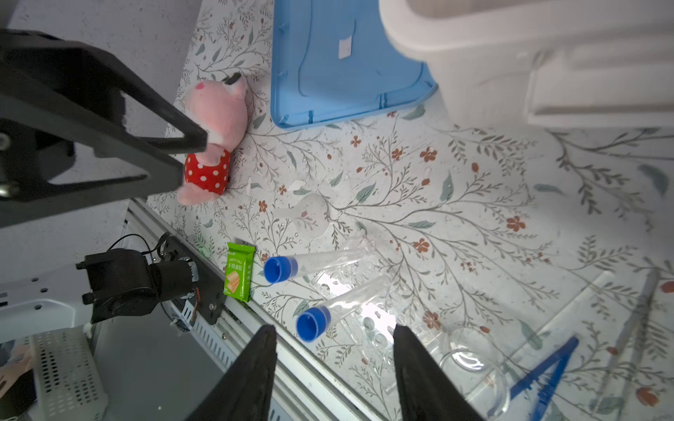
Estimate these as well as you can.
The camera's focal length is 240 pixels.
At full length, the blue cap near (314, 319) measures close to 0.021m.
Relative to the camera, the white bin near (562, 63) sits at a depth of 0.104m.
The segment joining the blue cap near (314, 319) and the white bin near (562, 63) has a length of 0.167m.
